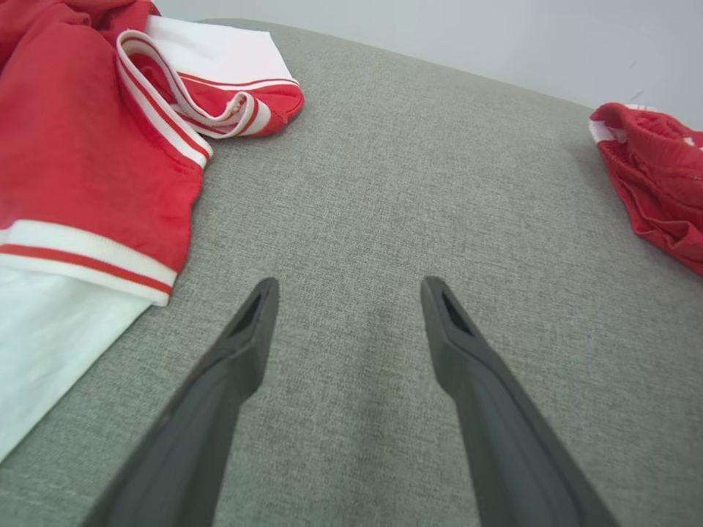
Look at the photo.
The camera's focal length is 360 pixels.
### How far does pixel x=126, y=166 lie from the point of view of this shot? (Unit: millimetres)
~154 mm

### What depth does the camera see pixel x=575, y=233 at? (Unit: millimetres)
~195 mm

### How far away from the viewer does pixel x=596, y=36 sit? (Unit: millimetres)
~497 mm

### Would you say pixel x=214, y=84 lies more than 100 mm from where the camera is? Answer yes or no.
Yes

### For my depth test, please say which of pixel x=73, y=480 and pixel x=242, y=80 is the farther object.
Pixel x=242, y=80

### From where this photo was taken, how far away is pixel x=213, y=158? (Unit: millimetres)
~190 mm

